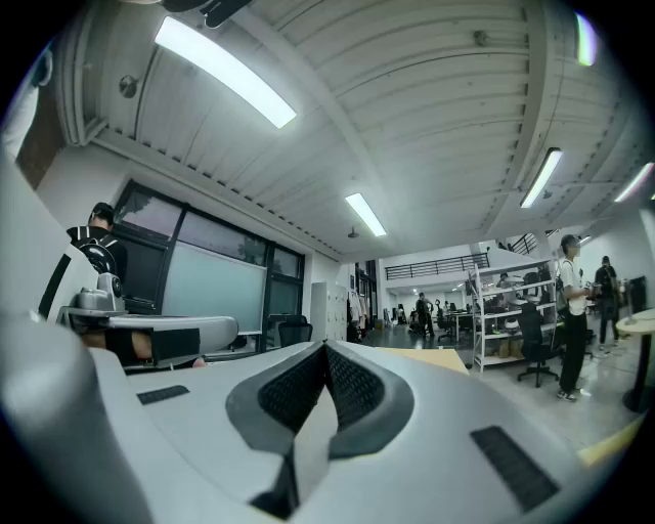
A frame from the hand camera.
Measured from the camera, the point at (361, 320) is four hundred twenty-six centimetres away.
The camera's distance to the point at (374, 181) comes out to one hundred sixty-one centimetres.
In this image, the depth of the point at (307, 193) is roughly two hundred four centimetres.
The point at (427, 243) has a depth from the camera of three hundred sixteen centimetres.
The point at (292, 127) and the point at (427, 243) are three hundred thirty-eight centimetres apart.
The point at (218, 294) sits two hundred three centimetres from the camera.
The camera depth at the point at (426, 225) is two hundred sixty-seven centimetres.
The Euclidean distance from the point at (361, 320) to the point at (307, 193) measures three hundred sixty-six centimetres.
